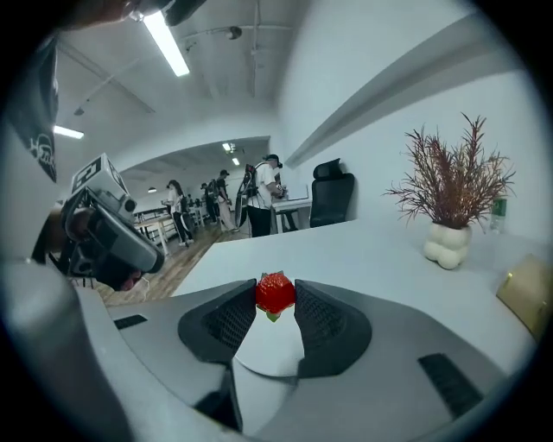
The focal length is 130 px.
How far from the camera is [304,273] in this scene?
0.808 ft

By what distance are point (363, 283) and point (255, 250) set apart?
0.956 feet

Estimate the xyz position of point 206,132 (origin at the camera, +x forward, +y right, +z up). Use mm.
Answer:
(2230, -1432, 1797)

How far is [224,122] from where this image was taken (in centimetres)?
224.6

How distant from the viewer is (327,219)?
78.6 centimetres

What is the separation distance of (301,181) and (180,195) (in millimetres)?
2590

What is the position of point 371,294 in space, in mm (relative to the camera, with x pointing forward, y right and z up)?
(157, 144, -115)

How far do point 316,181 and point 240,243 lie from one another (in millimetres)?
1140

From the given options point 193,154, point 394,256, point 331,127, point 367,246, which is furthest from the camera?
point 193,154

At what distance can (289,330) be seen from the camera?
0.416 feet

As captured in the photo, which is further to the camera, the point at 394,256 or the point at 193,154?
the point at 193,154

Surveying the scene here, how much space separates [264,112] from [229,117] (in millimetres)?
754

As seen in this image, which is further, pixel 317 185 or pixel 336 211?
pixel 317 185

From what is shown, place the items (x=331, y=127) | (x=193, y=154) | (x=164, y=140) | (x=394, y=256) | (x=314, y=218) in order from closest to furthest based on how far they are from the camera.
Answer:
1. (x=394, y=256)
2. (x=314, y=218)
3. (x=331, y=127)
4. (x=164, y=140)
5. (x=193, y=154)

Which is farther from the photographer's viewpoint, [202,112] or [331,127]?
[202,112]

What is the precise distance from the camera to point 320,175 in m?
1.226

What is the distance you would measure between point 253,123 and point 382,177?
8.727 ft

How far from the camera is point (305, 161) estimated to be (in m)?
1.857

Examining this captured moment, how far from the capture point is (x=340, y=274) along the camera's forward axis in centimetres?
22.3

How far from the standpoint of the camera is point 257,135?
7.881 ft

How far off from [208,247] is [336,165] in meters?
2.656

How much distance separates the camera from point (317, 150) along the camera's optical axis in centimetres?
144.5

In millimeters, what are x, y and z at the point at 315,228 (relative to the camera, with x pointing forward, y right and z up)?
(524, 162, -37)
